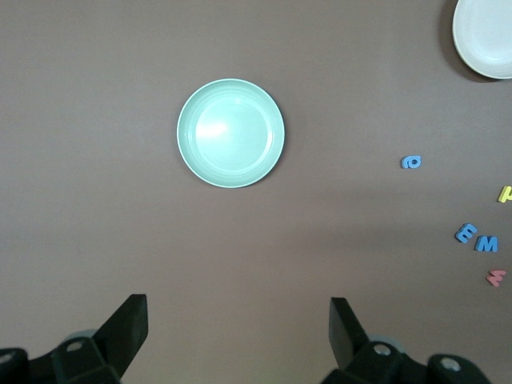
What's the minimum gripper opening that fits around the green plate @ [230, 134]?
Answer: The estimated width of the green plate @ [230, 134] is 0.201 meters.
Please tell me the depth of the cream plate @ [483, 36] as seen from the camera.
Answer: The depth of the cream plate @ [483, 36] is 0.560 meters.
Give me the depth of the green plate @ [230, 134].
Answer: The estimated depth of the green plate @ [230, 134] from the camera is 0.593 meters.
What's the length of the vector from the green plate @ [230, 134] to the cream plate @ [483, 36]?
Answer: The green plate @ [230, 134] and the cream plate @ [483, 36] are 0.494 meters apart.
